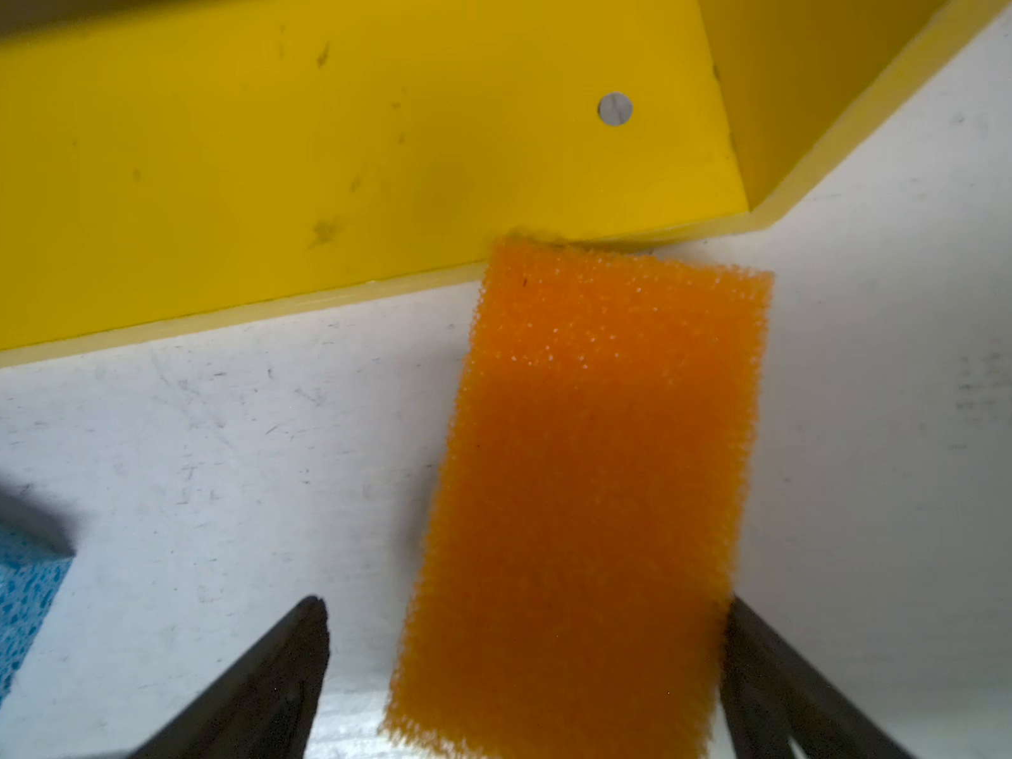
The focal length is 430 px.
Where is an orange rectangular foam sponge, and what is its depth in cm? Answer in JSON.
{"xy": [570, 604], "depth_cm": 9.1}
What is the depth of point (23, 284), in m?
0.12
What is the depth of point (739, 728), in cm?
8.2
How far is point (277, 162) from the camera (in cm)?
12.5
